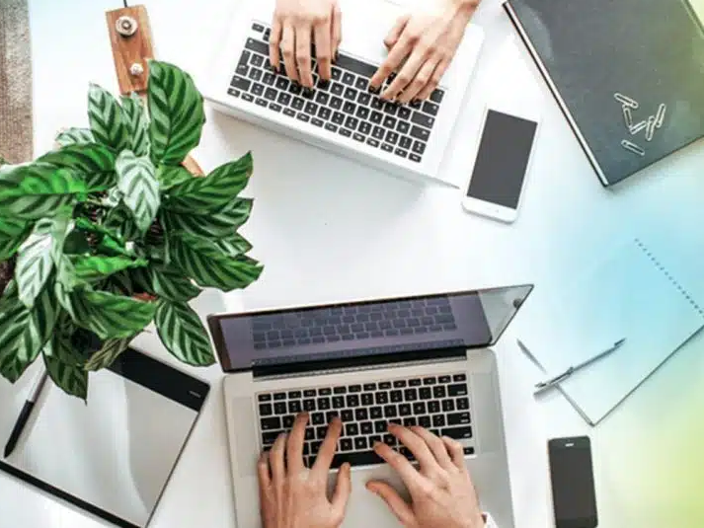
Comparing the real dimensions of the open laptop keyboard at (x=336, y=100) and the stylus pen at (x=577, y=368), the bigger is the open laptop keyboard.
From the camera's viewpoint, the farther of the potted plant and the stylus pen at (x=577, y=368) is the stylus pen.
